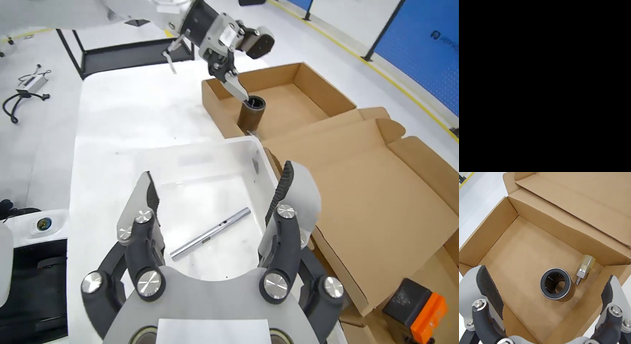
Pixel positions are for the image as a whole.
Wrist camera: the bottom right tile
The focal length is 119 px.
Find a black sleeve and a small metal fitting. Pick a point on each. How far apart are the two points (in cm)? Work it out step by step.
Black sleeve: pixel (555, 287), depth ≈ 24.6 cm
Small metal fitting: pixel (583, 269), depth ≈ 22.3 cm
Offset across the image ≈ 6.5 cm
Depth offset = 24.6 − 22.3 = 2.3 cm
Straight-line distance = √(offset across the image² + depth offset²) = √(6.5² + 2.3²) = 6.9 cm
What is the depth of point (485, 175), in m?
1.639
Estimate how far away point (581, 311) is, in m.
0.188
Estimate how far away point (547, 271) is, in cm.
19.4
